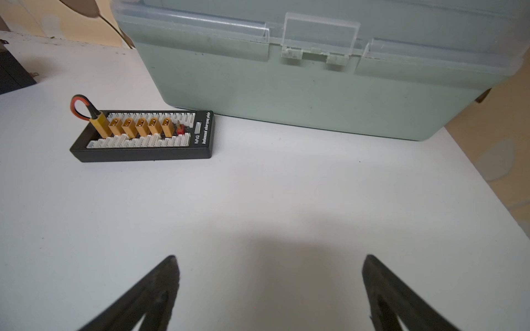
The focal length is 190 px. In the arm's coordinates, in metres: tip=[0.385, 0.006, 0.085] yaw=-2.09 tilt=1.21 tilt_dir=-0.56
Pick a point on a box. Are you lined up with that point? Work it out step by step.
Box: at (367, 67)
Where the gripper would land if lowered vertically: (265, 298)
Gap right in the image ≈ 0.089 m
Gap up in the image ≈ 0.160 m
Image right, in the arm's axes = (cos(yaw), sin(yaw)) = (cos(-2.09), sin(-2.09)) = (-0.496, -0.868)
Image up, in the arm's axes = (-sin(yaw), cos(yaw)) = (0.868, -0.496)
Move = gap right × image right + gap up × image up = 0.089 × (-0.496, -0.868) + 0.160 × (0.868, -0.496) = (0.095, -0.157) m
Target = tip + move = (0.385, 0.006) + (0.095, -0.157) = (0.480, -0.151) m
Distance to move = √(0.095² + (-0.157)²) = 0.184 m
Lined up (within 0.02 m)? 0.184 ≥ 0.02, so no
